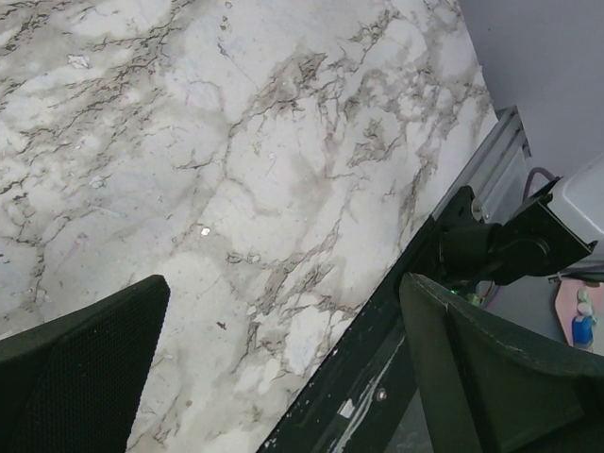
If you stretched a string from the spot at pixel x=233, y=64 straight to the spot at pixel x=391, y=290, how long would it be? Give it in centimetres.
25.5
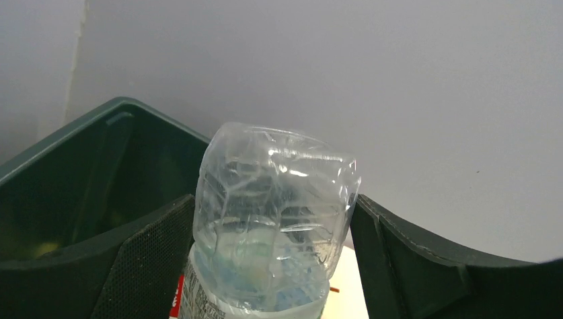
If you stretched a string from the spot at pixel x=261, y=186 straight to the spot at pixel x=323, y=252, how long would it be? Give it in centimetres.
4.1
